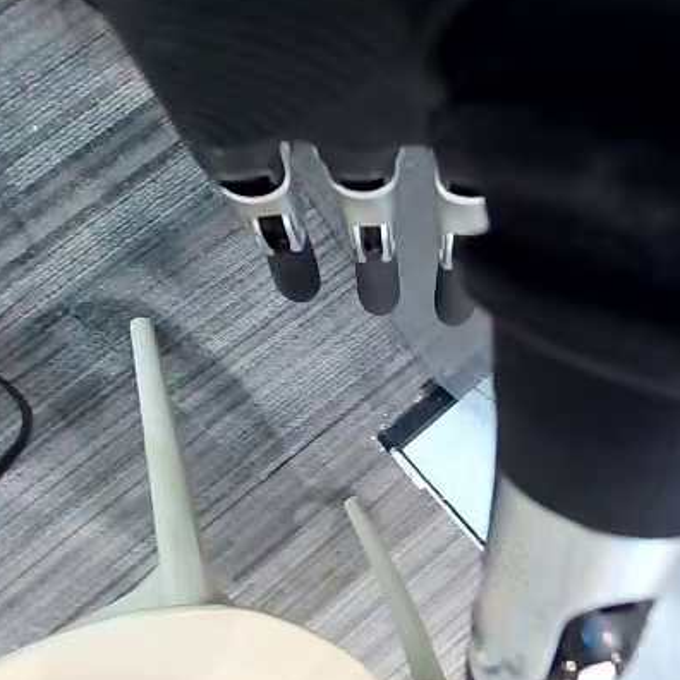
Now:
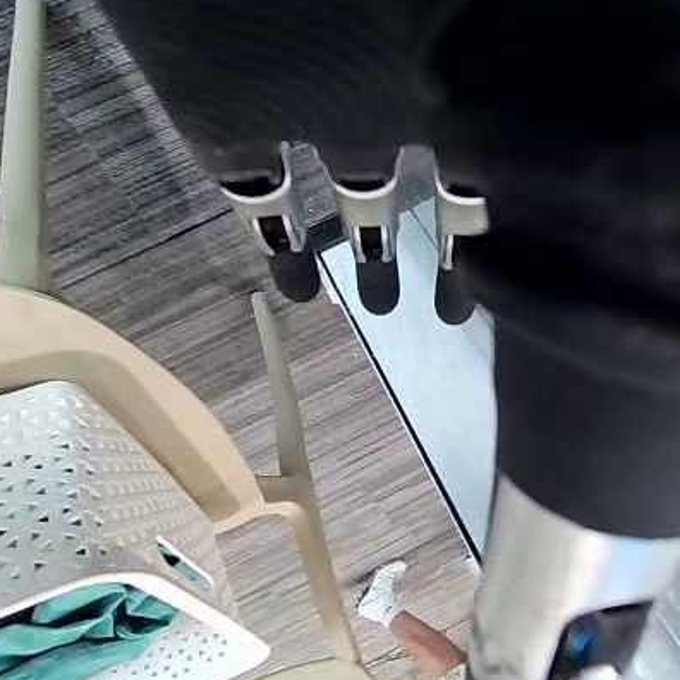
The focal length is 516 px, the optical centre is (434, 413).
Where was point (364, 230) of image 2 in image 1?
on the gripper
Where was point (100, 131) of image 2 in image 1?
[205, 406]
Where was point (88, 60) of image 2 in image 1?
[192, 356]
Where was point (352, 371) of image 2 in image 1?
[447, 545]
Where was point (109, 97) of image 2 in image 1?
[210, 377]
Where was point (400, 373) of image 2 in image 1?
hidden
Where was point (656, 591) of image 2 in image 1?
on the gripper
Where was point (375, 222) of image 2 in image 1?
on the gripper
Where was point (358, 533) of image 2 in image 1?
out of view
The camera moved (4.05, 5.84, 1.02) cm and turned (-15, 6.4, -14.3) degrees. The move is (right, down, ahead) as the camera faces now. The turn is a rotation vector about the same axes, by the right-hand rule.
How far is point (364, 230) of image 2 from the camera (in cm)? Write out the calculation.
Match in image 1: it moves with the camera, so can't triangulate
Depth by eye ≈ 14.5 cm
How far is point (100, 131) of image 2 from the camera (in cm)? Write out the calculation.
Match in image 1: (205, 406)
Lens distortion: small
Corrected for the turn = (205, 406) rotated by (15, -6.4, 14.3) degrees = (145, 191)
Shift in y = 191 - 131 = 60 px
Pixels from centre = 191 - 413 = -222 px
Depth = (focal length × move down - pixels from centre × move ahead) / shift = (516 × 5.84 - (-222) × 1.02) / 60 = (3013.44 - (-226.44)) / 60 = 3239.88 / 60 = 54.0 cm
